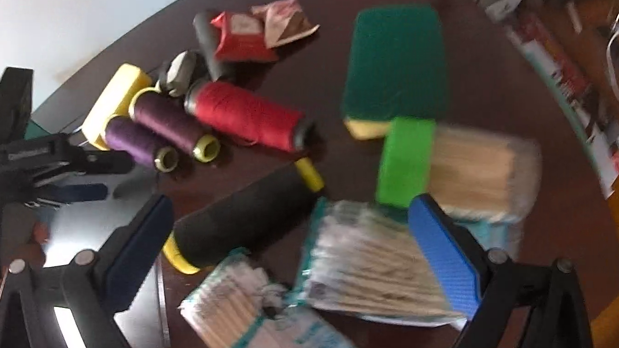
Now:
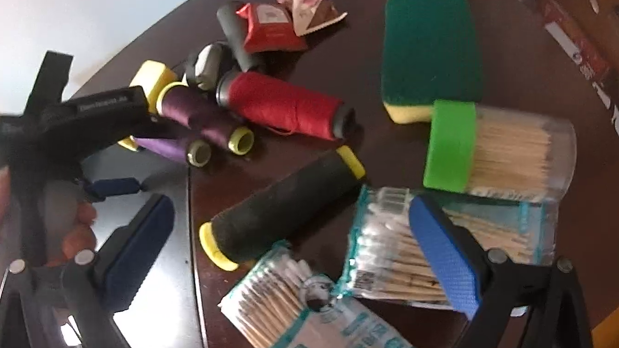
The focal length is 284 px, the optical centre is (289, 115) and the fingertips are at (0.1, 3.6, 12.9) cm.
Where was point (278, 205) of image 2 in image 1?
[238, 213]
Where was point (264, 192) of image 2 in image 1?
[225, 200]
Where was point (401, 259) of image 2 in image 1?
[354, 272]
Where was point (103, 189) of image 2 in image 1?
[71, 195]
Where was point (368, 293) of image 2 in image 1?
[321, 304]
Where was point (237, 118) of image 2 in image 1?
[204, 126]
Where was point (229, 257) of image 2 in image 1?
[190, 261]
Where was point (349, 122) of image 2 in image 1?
[310, 135]
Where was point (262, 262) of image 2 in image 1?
[221, 267]
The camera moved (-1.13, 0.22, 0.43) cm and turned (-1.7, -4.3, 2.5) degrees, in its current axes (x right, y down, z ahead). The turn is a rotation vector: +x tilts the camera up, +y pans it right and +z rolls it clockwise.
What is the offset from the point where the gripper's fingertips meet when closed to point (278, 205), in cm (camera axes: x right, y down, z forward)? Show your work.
In image 1: (238, 213)
Lens distortion: too large to triangulate
Estimated depth ≈ 16.7 cm
Right of the camera = (x − centre x) × depth ÷ focal length = (278 − 289) × 16.7 ÷ 284 = -0.6 cm
Down from the camera = (y − centre y) × depth ÷ focal length = (205 − 115) × 16.7 ÷ 284 = 5.3 cm
From the fingertips = (right, down, depth) − fingertips = (-0.6, 5.3, 16.7) − (0.1, 3.6, 12.9) = (-0.7, 1.7, 3.8) cm
Would the fingertips close on that exact spot? no
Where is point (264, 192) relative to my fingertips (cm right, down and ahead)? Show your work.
In image 1: (225, 200)
Lens distortion: too large to triangulate
Estimated depth ≈ 17.5 cm
Right of the camera ≈ -1.6 cm
Down from the camera ≈ 4.9 cm
From the fingertips = (right, down, depth) − fingertips = (-1.6, 4.9, 17.5) − (0.1, 3.6, 12.9) = (-1.7, 1.3, 4.6) cm
Would the fingertips close on that exact spot? no
